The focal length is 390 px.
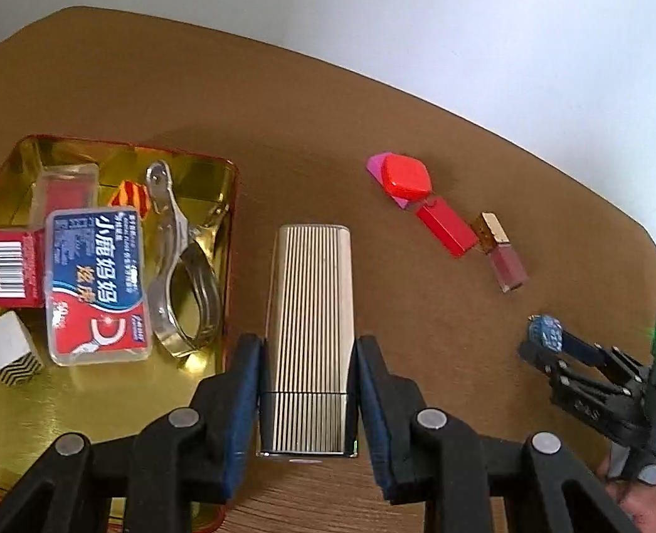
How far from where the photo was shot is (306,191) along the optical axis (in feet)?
1.140

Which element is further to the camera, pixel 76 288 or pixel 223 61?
pixel 223 61

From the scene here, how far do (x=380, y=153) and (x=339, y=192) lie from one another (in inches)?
3.52

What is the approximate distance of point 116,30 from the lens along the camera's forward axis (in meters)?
0.410

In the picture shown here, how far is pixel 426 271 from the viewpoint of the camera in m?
0.341

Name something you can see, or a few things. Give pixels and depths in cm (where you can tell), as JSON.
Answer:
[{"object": "metal clip", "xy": [182, 273]}, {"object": "brown wooden tabletop", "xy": [313, 511], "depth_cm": 21.0}, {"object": "small white cube", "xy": [9, 351], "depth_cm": 15.8}, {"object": "clear plastic floss box", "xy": [97, 288]}, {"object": "red carton", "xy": [6, 269], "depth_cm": 16.3}]

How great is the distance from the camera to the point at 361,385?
104 millimetres

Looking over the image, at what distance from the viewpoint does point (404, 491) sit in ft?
0.227

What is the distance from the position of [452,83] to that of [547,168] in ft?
0.697

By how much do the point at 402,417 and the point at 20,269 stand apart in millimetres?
210

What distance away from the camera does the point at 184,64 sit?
40.3 cm

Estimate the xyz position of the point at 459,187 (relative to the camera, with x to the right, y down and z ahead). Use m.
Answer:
(0.154, -0.089, 0.425)

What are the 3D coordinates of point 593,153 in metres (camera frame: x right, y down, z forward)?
(0.452, -0.178, 0.517)

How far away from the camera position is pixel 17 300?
16.9cm

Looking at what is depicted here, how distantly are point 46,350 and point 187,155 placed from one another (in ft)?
0.558

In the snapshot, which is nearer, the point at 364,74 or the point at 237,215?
the point at 237,215

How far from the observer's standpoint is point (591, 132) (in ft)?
1.604
